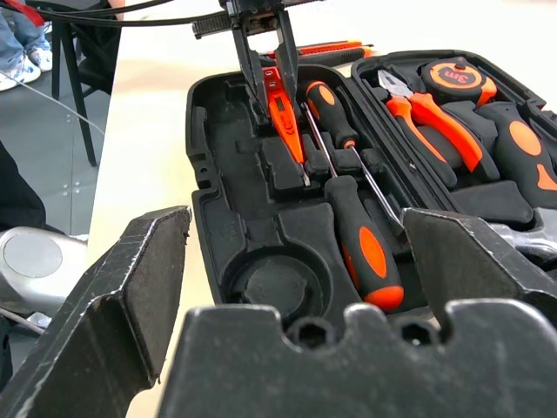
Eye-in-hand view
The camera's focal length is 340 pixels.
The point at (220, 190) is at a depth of 22 cm.
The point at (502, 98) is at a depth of 30 cm.
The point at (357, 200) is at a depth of 22 cm.
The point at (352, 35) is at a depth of 42 cm.
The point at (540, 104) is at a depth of 28 cm.
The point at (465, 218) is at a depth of 8 cm.
